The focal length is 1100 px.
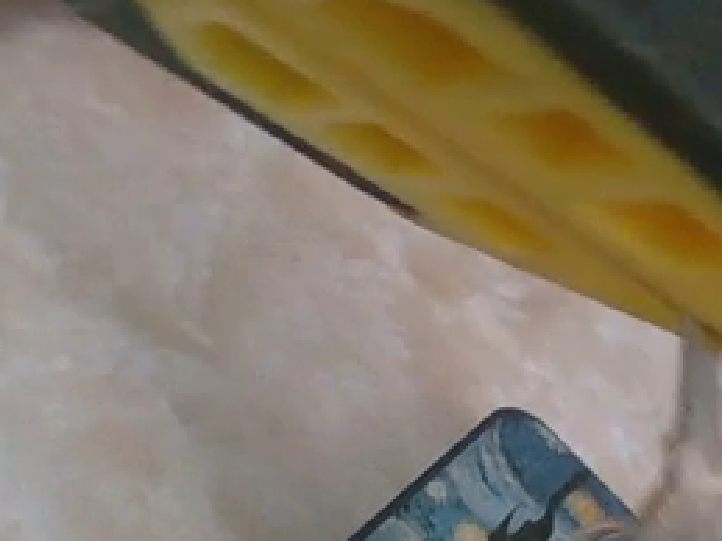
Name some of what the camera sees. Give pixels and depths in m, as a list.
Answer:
- key [701,469]: 0.094 m

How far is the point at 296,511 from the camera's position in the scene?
37.1 cm

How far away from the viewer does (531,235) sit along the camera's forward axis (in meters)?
0.086

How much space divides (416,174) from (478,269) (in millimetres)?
436

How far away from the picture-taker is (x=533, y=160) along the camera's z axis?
2.71 inches

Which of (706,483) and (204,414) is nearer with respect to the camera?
(706,483)

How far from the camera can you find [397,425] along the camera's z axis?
1.385 feet

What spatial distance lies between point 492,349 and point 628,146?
0.425m

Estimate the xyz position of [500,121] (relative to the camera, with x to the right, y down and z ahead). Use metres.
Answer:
(0.008, -0.009, 0.066)

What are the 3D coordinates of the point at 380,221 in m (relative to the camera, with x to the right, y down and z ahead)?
(0.009, -0.022, 0.506)

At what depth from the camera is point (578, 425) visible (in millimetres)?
475

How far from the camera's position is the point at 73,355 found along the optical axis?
0.371 meters

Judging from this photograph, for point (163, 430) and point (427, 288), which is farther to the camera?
point (427, 288)

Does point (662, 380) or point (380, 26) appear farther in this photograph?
point (662, 380)

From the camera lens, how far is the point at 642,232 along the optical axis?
7.4 cm

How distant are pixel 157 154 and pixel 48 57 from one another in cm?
6.2

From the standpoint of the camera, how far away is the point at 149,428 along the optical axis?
0.365 meters
